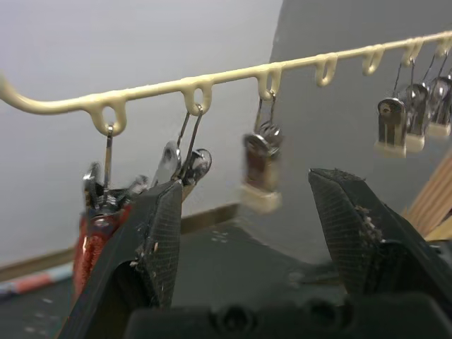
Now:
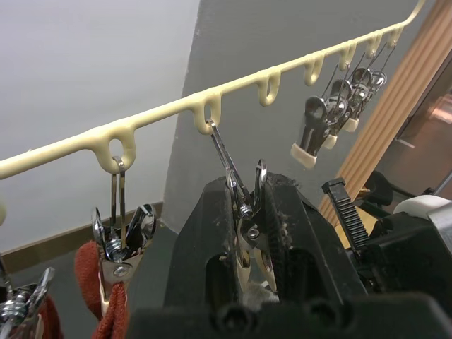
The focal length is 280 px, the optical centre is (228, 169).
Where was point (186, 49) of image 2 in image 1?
[264, 58]
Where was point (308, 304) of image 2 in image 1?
on the gripper
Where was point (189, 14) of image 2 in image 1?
[268, 24]
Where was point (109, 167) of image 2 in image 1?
moved
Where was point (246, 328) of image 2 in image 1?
on the gripper
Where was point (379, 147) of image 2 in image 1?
out of view
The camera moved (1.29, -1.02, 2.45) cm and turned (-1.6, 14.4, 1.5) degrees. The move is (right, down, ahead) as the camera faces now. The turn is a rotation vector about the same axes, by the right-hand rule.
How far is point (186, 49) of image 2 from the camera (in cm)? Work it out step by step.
Same point in image 1: (264, 58)
Lens distortion: small
With the camera's turn undone = (264, 58) rotated by (1.6, -14.4, -1.5) degrees = (190, 49)
Disparity in x = 190 - 186 = 4 px, too small to triangulate
Estimated depth: about 91.8 cm
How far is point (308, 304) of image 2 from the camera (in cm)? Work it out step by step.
Same point in image 1: it moves with the camera, so can't triangulate
Estimated depth: about 5.0 cm
